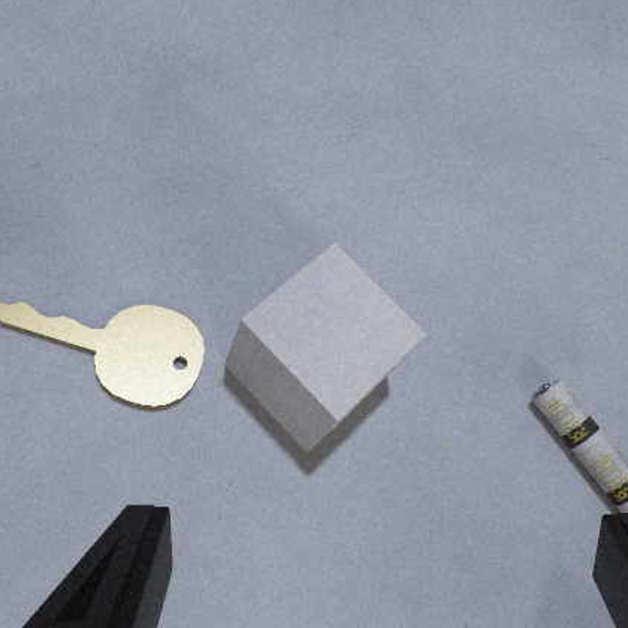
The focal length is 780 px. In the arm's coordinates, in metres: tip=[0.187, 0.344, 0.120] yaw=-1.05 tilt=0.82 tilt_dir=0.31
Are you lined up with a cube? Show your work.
Cube: at (320, 346)
Spot straight below the gripper: (270, 590)
Gap right in the picture ≈ 0.004 m
Gap up in the picture ≈ 0.053 m
Picture right, in the arm's axes = (cos(yaw), sin(yaw)) = (cos(-1.05), sin(-1.05)) = (0.498, -0.867)
Picture up, in the arm's axes = (-sin(yaw), cos(yaw)) = (0.867, 0.498)
Move = gap right × picture right + gap up × picture up = 0.004 × (0.498, -0.867) + 0.053 × (0.867, 0.498) = (0.048, 0.023) m
Target = tip + move = (0.187, 0.344) + (0.048, 0.023) = (0.235, 0.367) m
Length of the move = √(0.048² + 0.023²) = 0.053 m
Lined up (within 0.02 m)? 0.053 ≥ 0.02, so no
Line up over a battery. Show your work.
Battery: at (595, 450)
Spot straight below the gripper: (270, 590)
Gap right in the picture ≈ 0.090 m
Gap up in the picture ≈ 0.038 m
Picture right, in the arm's axes = (cos(yaw), sin(yaw)) = (cos(-1.05), sin(-1.05)) = (0.498, -0.867)
Picture up, in the arm's axes = (-sin(yaw), cos(yaw)) = (0.867, 0.498)
Move = gap right × picture right + gap up × picture up = 0.090 × (0.498, -0.867) + 0.038 × (0.867, 0.498) = (0.078, -0.059) m
Target = tip + move = (0.187, 0.344) + (0.078, -0.059) = (0.265, 0.285) m
Length of the move = √(0.078² + (-0.059)²) = 0.098 m
Lined up to begin with (within 0.02 m)? 0.098 ≥ 0.02, so no
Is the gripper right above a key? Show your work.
Key: at (126, 350)
Spot straight below the gripper: (270, 590)
Gap right in the picture ≈ -0.043 m
Gap up in the picture ≈ 0.058 m
Picture right, in the arm's axes = (cos(yaw), sin(yaw)) = (cos(-1.05), sin(-1.05)) = (0.498, -0.867)
Picture up, in the arm's axes = (-sin(yaw), cos(yaw)) = (0.867, 0.498)
Move = gap right × picture right + gap up × picture up = -0.043 × (0.498, -0.867) + 0.058 × (0.867, 0.498) = (0.029, 0.066) m
Target = tip + move = (0.187, 0.344) + (0.029, 0.066) = (0.216, 0.410) m
Length of the move = √(0.029² + 0.066²) = 0.072 m
Lined up (within 0.02 m)? 0.072 ≥ 0.02, so no
